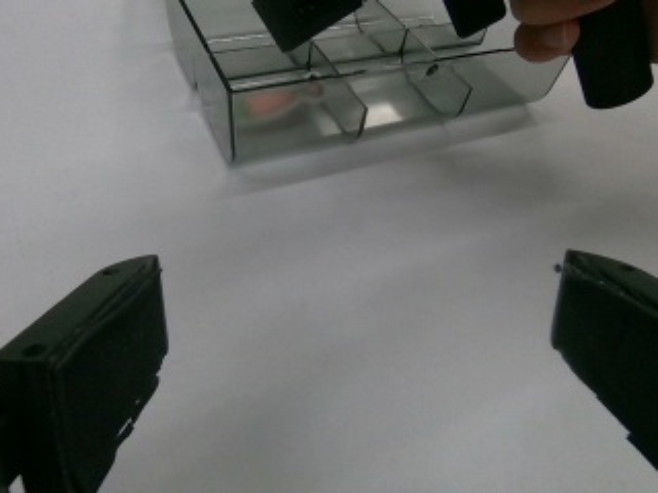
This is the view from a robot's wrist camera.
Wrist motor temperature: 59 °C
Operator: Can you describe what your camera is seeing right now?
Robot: A clear, grey-tinted container with dividers sits on a plain pale surface near the top of the view. Some fingers and dark objects are visible above it and to its right. Two black gripper jaws stick in from the left and right edges, with bare surface between them.
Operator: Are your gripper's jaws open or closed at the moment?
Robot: Wide open
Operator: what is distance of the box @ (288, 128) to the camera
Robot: The box @ (288, 128) sits about 0.189 metres away.
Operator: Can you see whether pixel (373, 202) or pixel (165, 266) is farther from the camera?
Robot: Pixel (373, 202), it's more distant.
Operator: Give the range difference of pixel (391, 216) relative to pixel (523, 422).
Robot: Just about 0.049 metres.
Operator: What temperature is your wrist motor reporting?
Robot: My wrist motor is reporting 59 °C.
